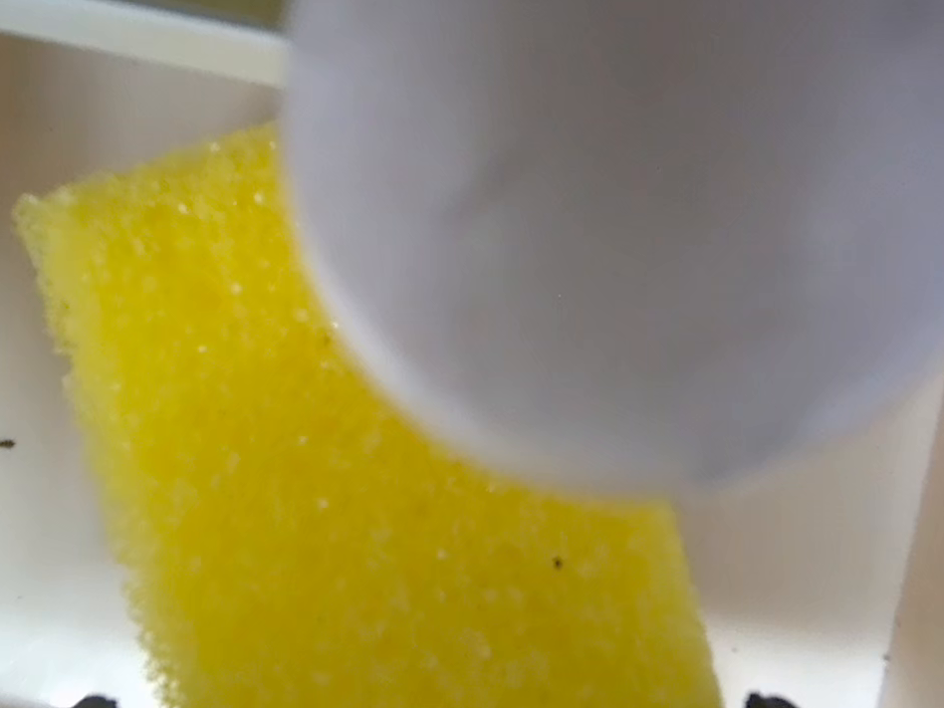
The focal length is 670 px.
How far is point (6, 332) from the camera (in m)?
0.121
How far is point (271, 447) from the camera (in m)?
0.080
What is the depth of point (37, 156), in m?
0.120
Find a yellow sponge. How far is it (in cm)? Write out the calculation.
Position in the image: (426, 640)
Edges: (149, 650), (636, 505)
Apparent span = sqrt((636 - 149)^2 + (650 - 505)^2) = 508 px
True span: about 6.0 cm
Distance from the camera = focal length * true span / apparent span = 670 * 6.0 / 508 = 7.9 cm
